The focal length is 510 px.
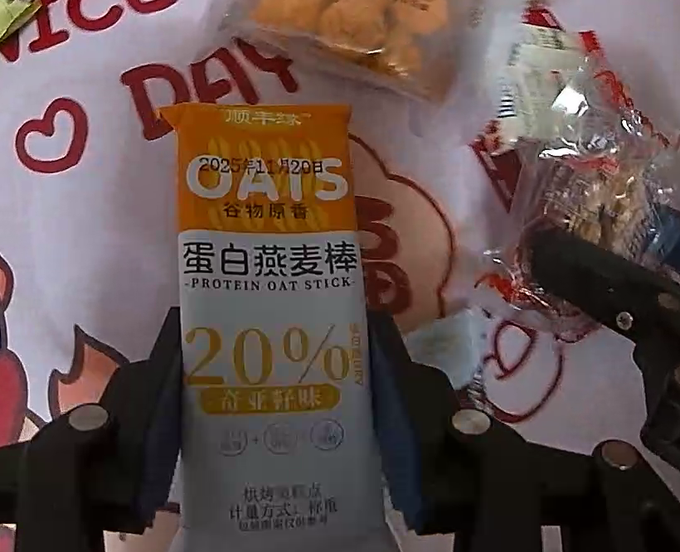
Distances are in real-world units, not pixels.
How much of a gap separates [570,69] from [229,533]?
0.216 meters

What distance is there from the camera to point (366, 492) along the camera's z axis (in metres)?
0.099

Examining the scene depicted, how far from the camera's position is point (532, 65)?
192 millimetres

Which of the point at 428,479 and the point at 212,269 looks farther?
the point at 212,269

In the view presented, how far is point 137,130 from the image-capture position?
0.163m

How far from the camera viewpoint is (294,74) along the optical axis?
0.182 metres

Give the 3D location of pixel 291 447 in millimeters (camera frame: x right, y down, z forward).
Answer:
(-9, 34, 97)

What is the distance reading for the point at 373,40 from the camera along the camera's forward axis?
0.153m

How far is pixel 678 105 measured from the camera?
0.778ft

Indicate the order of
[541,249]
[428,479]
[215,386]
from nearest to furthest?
[428,479] → [215,386] → [541,249]

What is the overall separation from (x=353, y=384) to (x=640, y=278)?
0.077 meters

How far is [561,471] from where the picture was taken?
0.254ft

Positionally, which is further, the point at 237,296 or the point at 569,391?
the point at 569,391

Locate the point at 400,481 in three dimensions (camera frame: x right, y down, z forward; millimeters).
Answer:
(11, 36, 83)

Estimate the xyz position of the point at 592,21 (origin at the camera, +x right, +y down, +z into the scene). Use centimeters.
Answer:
(14.5, -13.1, 23.2)

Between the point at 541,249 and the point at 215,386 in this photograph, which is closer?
the point at 215,386

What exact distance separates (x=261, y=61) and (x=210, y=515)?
0.157m

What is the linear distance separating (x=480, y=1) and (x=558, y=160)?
60 millimetres

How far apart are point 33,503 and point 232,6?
0.522 feet

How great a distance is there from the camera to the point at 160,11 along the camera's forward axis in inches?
6.84

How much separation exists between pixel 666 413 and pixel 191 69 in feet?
0.604

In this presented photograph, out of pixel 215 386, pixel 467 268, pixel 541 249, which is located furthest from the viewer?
pixel 467 268

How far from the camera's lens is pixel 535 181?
0.156 metres
